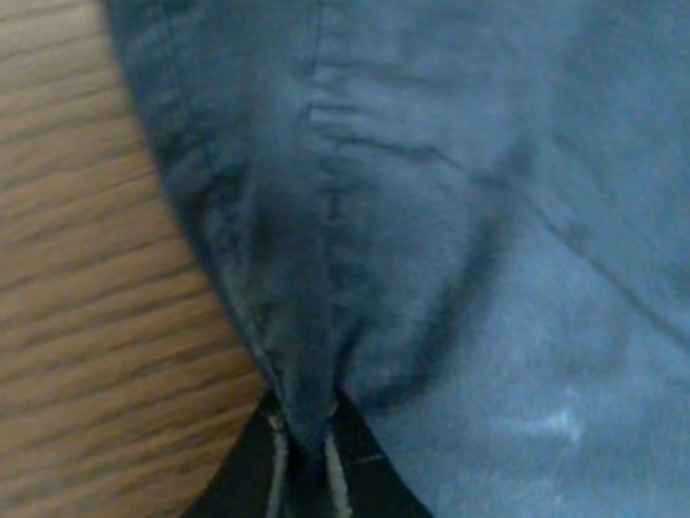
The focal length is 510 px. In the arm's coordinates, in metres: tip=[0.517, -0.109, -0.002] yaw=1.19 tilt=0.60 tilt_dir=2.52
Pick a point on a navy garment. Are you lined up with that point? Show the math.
Navy garment: pixel (475, 143)
Going straight down, the gripper lands at: (302, 418)
Offset right in the image ≈ 0.040 m
Offset up in the image ≈ 0.058 m
Image right, in the arm's axes = (cos(yaw), sin(yaw)) = (cos(1.19), sin(1.19)) = (0.372, 0.928)
Image up, in the arm's axes = (-sin(yaw), cos(yaw)) = (-0.928, 0.372)
Move = offset right × image right + offset up × image up = 0.040 × (0.372, 0.928) + 0.058 × (-0.928, 0.372) = (-0.039, 0.059) m
Goal = tip + move = (0.517, -0.109) + (-0.039, 0.059) = (0.478, -0.050) m
Distance to move = √((-0.039)² + 0.059²) = 0.071 m
Lined up (within 0.02 m)? 0.071 ≥ 0.02, so no
